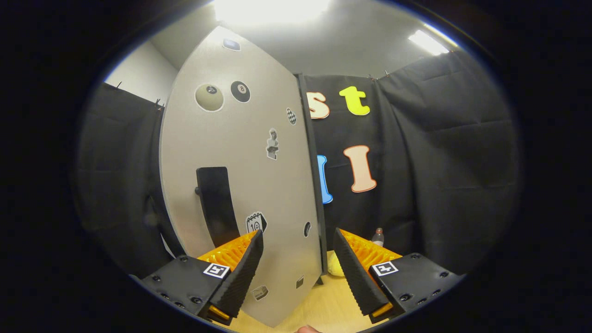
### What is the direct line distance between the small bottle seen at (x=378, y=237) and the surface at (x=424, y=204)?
Measured in 3D, the distance from the small bottle seen at (x=378, y=237) to the surface at (x=424, y=204) is 0.426 m.

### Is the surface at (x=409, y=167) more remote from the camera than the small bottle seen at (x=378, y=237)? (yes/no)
yes

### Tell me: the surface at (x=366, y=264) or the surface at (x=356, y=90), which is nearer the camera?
Comparing how far the surface at (x=366, y=264) and the surface at (x=356, y=90) are from the camera, the nearer is the surface at (x=366, y=264).

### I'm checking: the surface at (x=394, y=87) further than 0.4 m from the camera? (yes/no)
yes

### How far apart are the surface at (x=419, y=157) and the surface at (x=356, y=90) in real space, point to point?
Measured in 3D, the distance from the surface at (x=419, y=157) to the surface at (x=356, y=90) is 0.711 m.

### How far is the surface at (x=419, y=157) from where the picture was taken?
The surface at (x=419, y=157) is at a depth of 0.729 m.

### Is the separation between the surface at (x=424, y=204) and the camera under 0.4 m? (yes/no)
no

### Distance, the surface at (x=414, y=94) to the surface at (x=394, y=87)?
Going straight from the surface at (x=414, y=94) to the surface at (x=394, y=87) covers 0.188 m.

